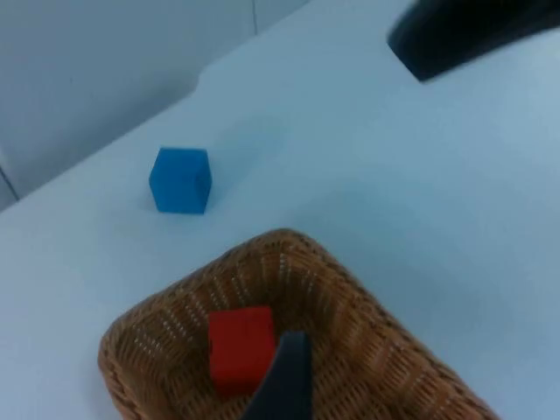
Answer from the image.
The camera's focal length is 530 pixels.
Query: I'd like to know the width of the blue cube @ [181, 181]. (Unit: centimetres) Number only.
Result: 7.0
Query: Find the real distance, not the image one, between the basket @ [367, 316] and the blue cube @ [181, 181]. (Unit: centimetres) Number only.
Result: 23.6
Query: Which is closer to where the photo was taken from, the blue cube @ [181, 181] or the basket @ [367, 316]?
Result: basket
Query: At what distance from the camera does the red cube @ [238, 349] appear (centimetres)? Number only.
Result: 40.2
